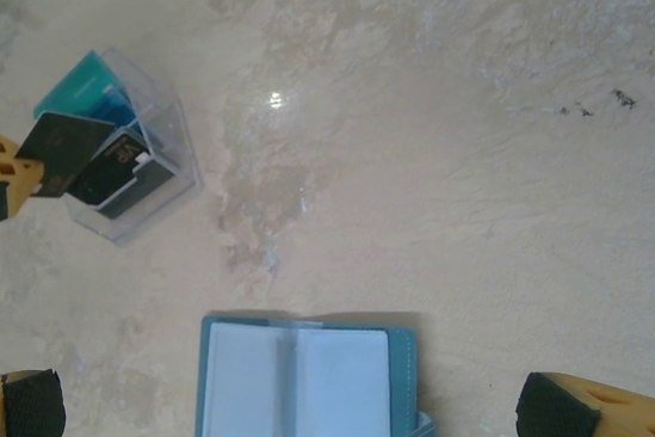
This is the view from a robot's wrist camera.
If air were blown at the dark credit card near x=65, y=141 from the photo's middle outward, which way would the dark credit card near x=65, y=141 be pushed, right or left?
left

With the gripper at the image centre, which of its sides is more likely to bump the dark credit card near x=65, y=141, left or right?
left

